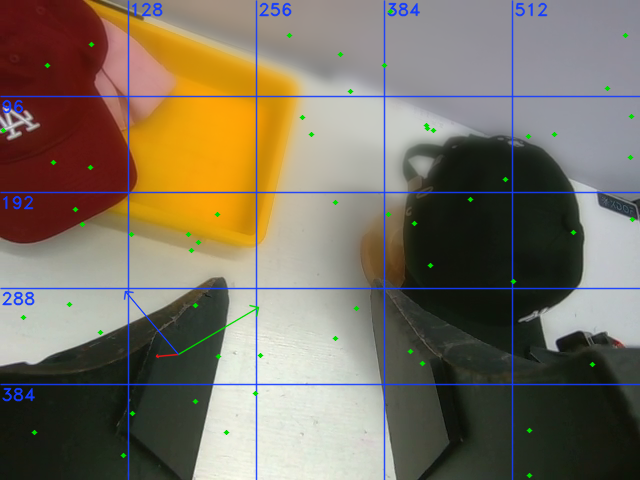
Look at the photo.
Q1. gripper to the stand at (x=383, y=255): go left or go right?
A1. right

